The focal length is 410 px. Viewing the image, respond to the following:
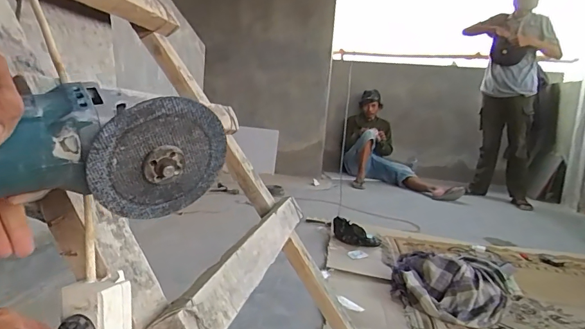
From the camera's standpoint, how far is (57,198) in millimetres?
420

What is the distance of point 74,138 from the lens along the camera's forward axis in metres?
0.257

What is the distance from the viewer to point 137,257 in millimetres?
457

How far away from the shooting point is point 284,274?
1.553 m

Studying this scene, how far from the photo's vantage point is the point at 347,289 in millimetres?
1554

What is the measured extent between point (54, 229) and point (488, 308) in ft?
4.559

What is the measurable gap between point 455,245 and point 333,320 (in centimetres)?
141.8

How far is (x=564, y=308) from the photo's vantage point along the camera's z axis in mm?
1506

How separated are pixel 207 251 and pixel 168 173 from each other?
2537 millimetres

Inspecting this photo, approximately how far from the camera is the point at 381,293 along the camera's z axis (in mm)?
1553

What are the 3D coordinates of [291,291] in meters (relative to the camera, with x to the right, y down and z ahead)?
(-0.006, 0.451, 1.473)

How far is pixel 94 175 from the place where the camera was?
0.851 ft

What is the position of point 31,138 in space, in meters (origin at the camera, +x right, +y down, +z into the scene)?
(-0.162, -0.016, 0.247)

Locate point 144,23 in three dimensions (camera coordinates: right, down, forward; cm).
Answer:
(-30.2, -28.8, 82.5)

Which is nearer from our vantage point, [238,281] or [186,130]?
[186,130]

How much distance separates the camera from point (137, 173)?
0.904ft

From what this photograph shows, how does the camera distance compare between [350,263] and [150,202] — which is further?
[350,263]

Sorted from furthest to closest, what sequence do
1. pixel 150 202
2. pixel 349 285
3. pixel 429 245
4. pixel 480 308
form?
pixel 429 245 → pixel 349 285 → pixel 480 308 → pixel 150 202

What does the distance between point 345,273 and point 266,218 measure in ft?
3.331

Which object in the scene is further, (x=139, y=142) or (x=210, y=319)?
(x=210, y=319)

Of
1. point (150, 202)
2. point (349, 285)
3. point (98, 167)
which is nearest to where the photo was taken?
point (98, 167)

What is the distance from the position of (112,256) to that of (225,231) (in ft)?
7.635

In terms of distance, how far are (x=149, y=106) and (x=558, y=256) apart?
2261mm
